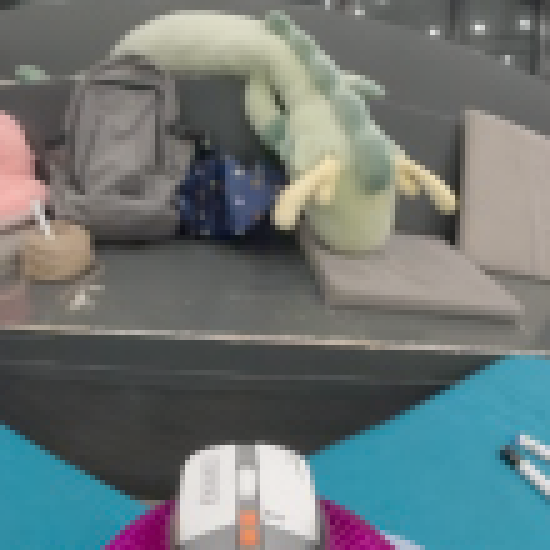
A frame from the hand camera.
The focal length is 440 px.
**Locate a small white marker and estimate the distance from the camera (centimeters). It may not be in the frame, in which case answer 'absent'.**
[547, 487], 37 cm

